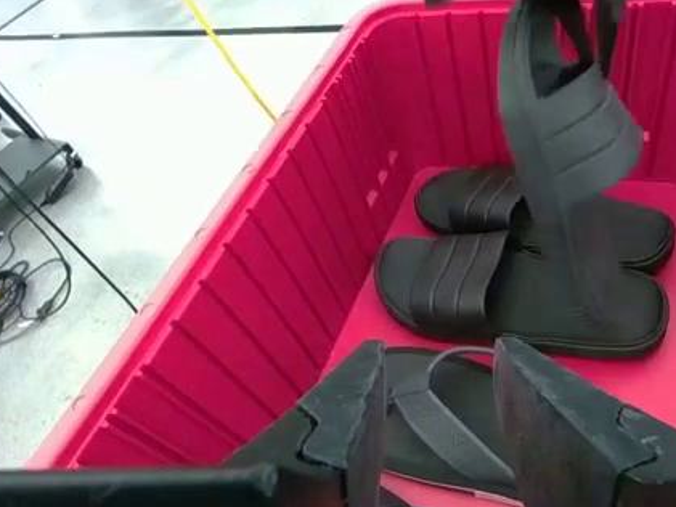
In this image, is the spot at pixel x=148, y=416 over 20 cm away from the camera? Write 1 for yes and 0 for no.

1

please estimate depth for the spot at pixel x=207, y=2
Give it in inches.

137 in

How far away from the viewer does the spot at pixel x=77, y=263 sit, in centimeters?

214 cm

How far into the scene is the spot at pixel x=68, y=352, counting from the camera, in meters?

1.85 m

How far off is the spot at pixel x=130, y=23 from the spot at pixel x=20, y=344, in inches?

97 in

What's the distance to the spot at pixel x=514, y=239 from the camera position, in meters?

0.47 m

